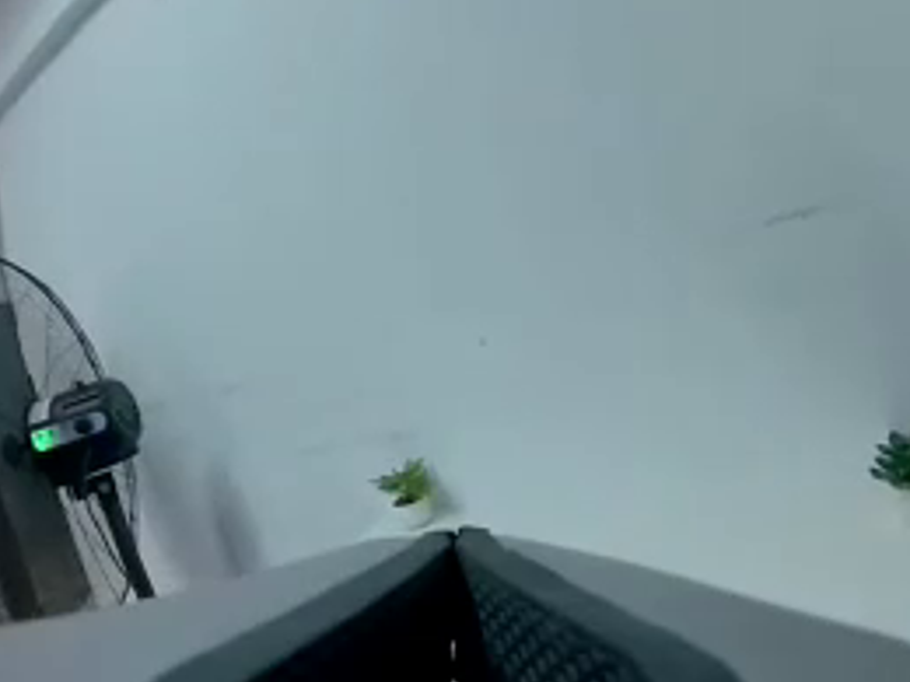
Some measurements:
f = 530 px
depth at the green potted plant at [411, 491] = 29.8 inches.
